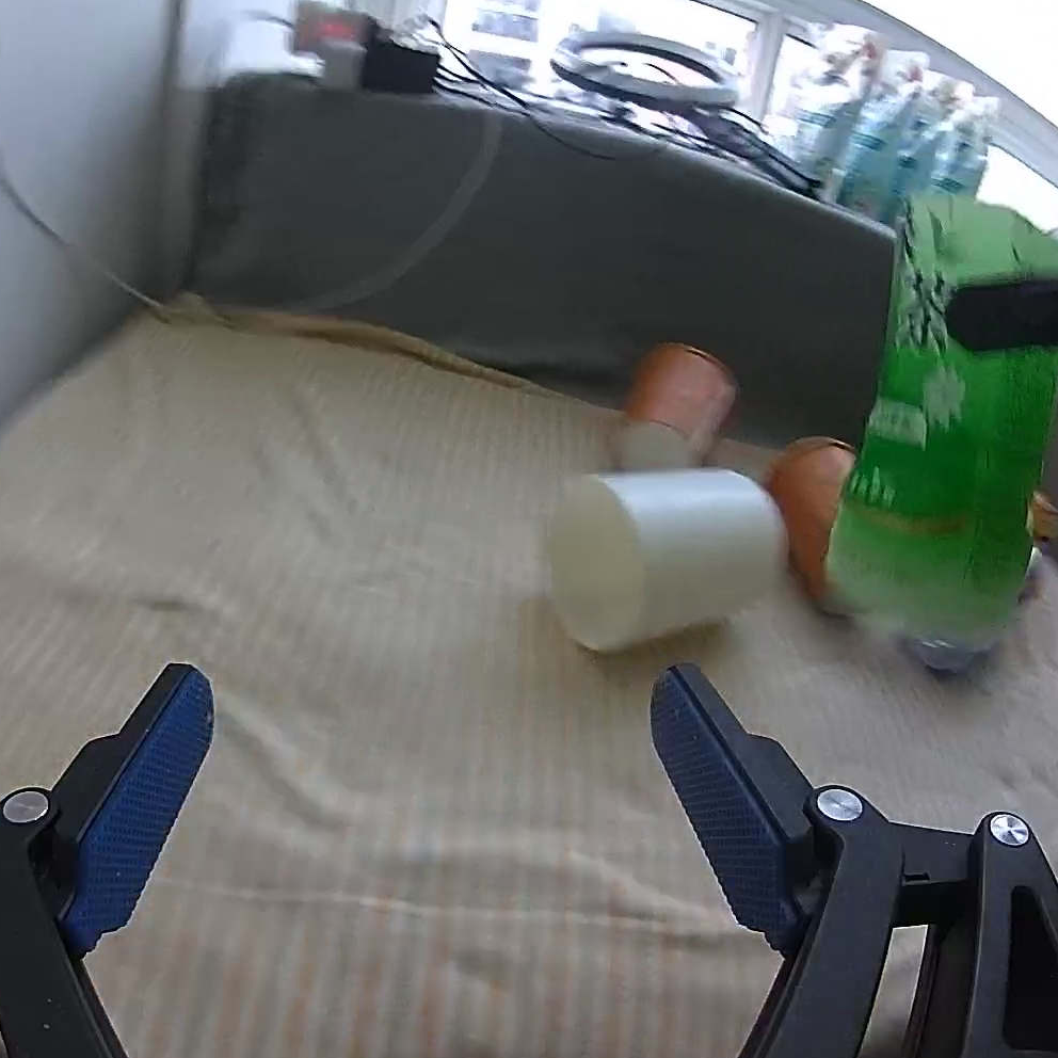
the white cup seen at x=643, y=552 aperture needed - 2.6 in
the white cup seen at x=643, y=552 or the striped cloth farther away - the white cup
